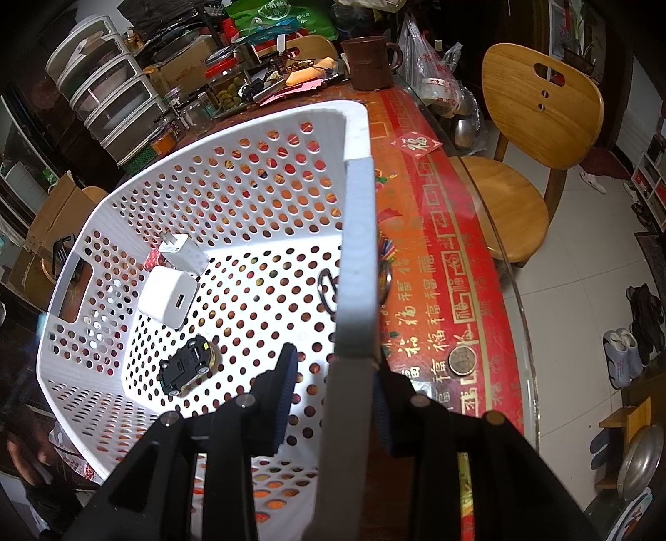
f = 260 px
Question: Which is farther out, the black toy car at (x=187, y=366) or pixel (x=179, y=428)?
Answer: The black toy car at (x=187, y=366).

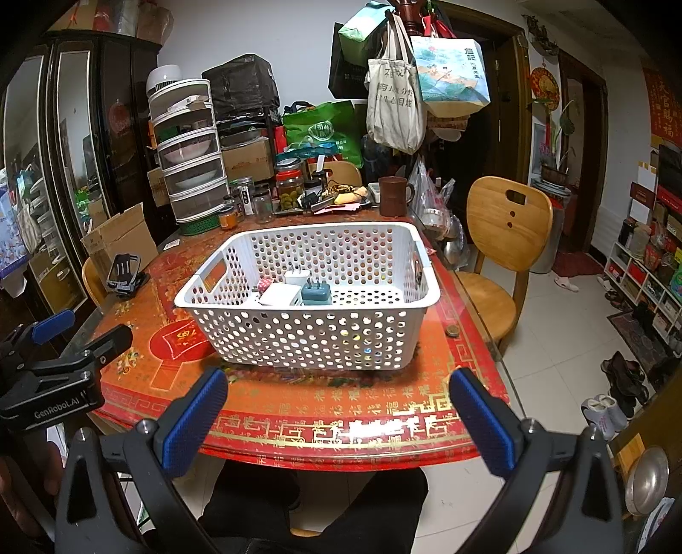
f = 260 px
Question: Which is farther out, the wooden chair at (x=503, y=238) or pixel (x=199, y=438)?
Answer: The wooden chair at (x=503, y=238).

